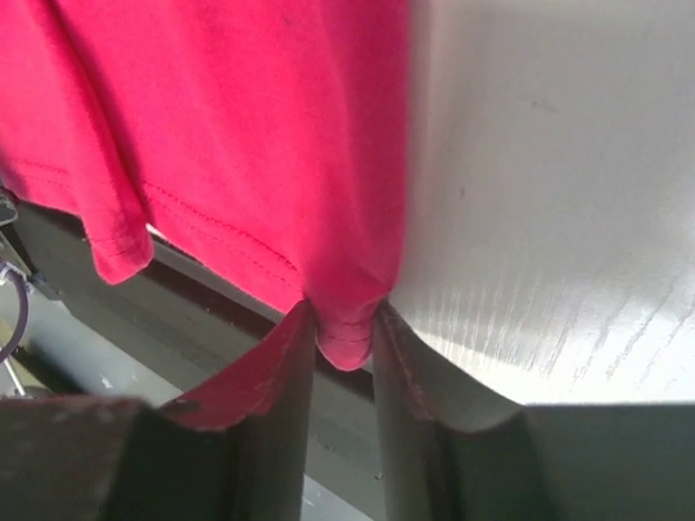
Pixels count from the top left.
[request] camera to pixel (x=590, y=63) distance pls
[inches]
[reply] 3.1 in
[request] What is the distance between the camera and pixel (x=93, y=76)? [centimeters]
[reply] 15.5 cm
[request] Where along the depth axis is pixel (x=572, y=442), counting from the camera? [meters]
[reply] 0.032 m
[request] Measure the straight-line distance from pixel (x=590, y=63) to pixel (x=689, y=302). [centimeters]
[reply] 5.1 cm
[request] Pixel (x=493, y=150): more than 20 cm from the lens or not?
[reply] no
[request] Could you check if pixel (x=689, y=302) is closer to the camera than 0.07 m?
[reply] no
